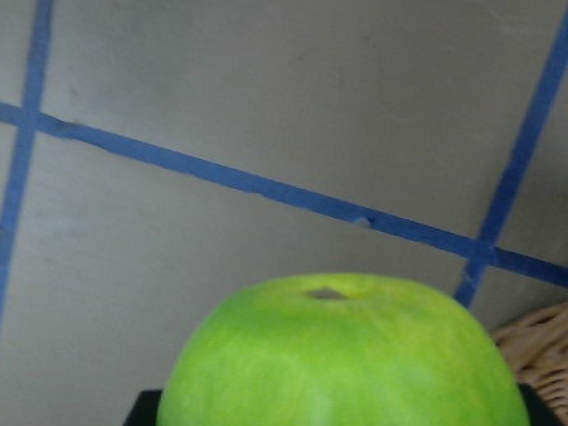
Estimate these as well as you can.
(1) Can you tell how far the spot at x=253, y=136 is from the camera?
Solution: From where the picture was taken, the spot at x=253, y=136 is about 28.8 cm away.
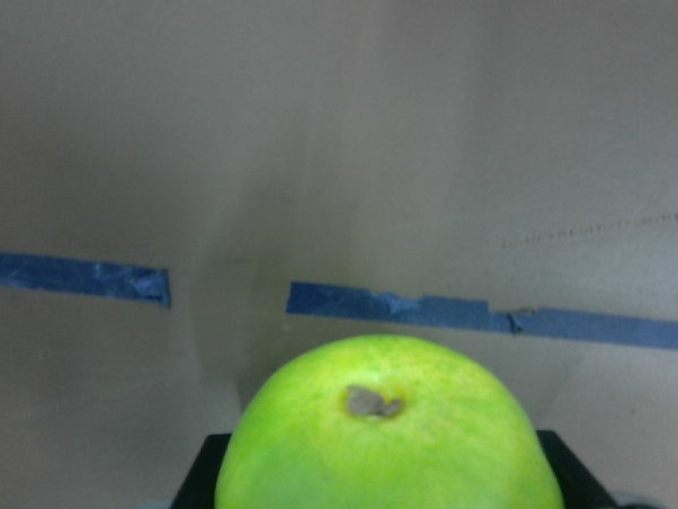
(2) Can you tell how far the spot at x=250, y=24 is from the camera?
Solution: From where the picture was taken, the spot at x=250, y=24 is about 12.5 cm away.
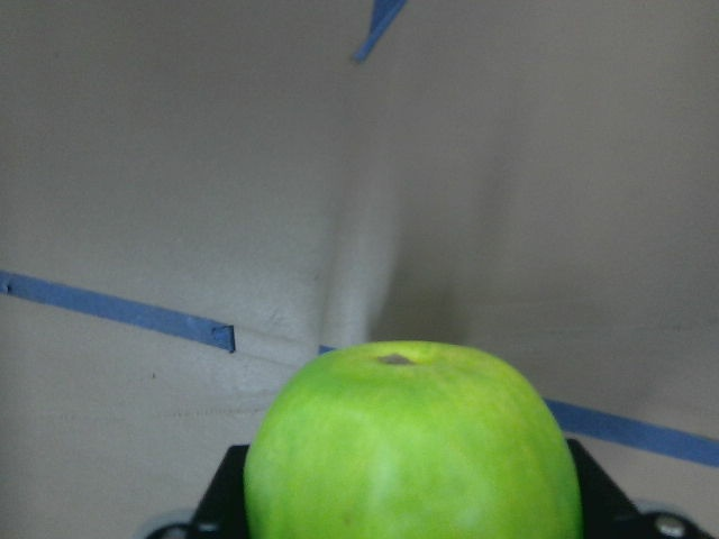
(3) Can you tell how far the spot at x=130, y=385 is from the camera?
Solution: From where the picture was taken, the spot at x=130, y=385 is about 20.9 cm away.
